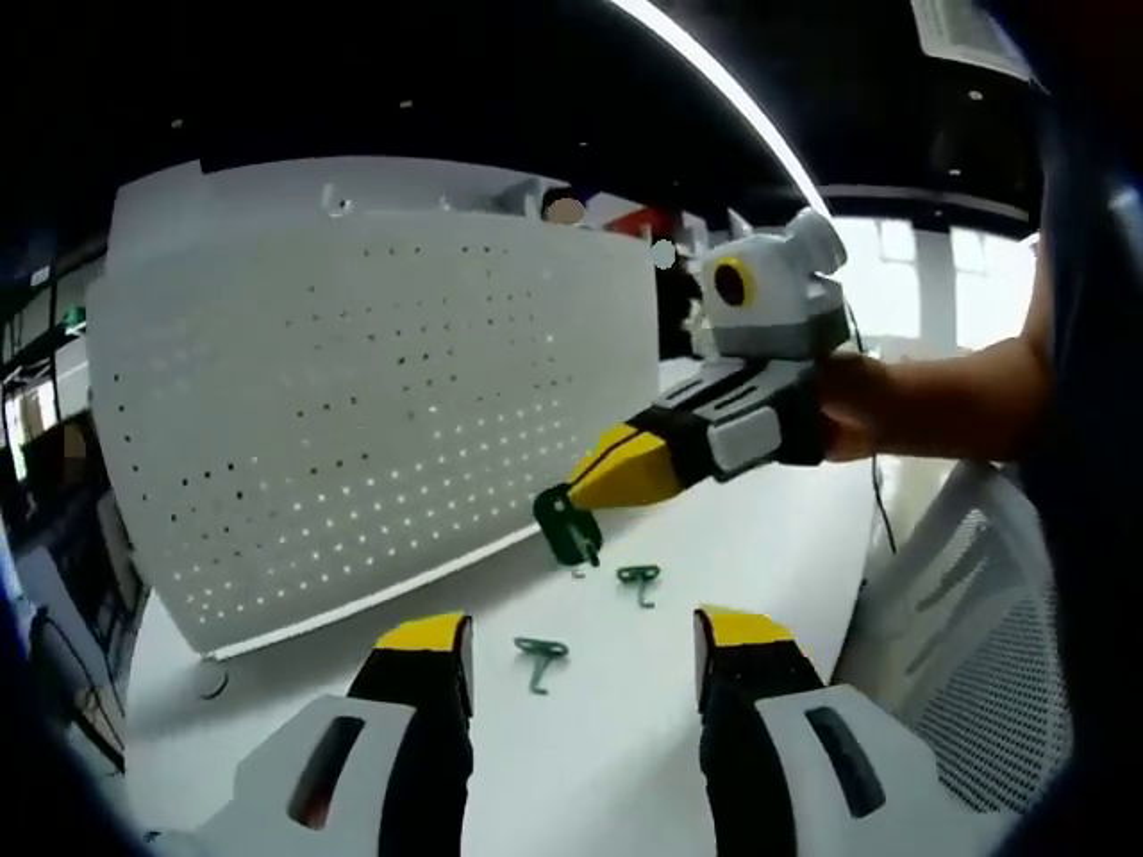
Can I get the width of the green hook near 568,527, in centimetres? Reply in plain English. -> In reality, the green hook near 568,527 is 2.4 centimetres wide.
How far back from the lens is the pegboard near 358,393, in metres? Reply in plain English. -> The pegboard near 358,393 lies at roughly 0.294 metres from the camera.
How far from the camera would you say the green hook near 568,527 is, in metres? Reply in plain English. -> The green hook near 568,527 lies at roughly 0.171 metres from the camera.
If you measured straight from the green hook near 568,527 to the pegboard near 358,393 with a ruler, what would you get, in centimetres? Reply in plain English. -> distance from the green hook near 568,527 to the pegboard near 358,393 is roughly 24.0 centimetres
